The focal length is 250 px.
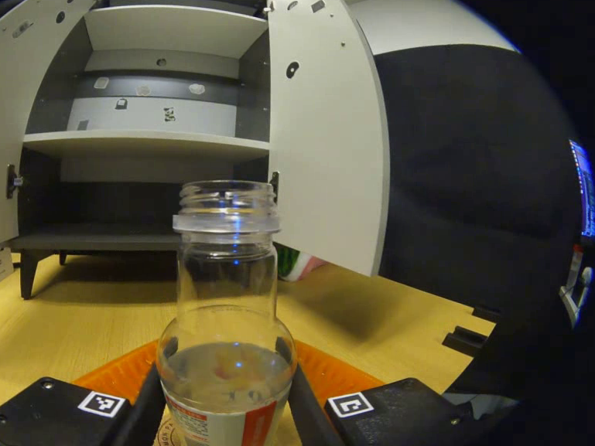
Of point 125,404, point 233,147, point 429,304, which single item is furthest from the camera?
point 429,304

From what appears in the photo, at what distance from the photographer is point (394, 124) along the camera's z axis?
0.901 m

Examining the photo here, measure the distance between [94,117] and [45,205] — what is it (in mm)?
312

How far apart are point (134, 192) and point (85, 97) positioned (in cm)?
36.6

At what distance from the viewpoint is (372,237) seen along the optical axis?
0.808ft

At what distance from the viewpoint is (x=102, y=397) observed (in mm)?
45

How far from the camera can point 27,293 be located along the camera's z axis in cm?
20.7

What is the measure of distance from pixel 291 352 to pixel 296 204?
28.3 centimetres

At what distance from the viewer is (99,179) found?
45.5 centimetres

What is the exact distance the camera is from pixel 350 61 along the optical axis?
0.249 m

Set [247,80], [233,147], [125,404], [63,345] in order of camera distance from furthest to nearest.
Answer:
[247,80], [233,147], [63,345], [125,404]

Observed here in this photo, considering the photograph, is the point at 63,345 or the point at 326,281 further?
the point at 326,281

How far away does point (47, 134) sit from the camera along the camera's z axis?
8.29 inches

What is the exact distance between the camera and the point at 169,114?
545 mm

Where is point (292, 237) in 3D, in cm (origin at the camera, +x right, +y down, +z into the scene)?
(-0.7, 2.5, 37.1)

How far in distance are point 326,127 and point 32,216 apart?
20.92 inches

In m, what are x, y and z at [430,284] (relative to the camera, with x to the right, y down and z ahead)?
(0.531, 0.250, 0.830)

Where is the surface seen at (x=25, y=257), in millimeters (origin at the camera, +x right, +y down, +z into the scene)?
(-421, 59, 206)

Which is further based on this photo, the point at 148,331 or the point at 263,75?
the point at 263,75

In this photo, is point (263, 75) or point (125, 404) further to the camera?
point (263, 75)

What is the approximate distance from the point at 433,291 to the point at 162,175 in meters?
1.026

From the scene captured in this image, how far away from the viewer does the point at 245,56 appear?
0.596 metres

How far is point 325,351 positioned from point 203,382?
0.271 metres
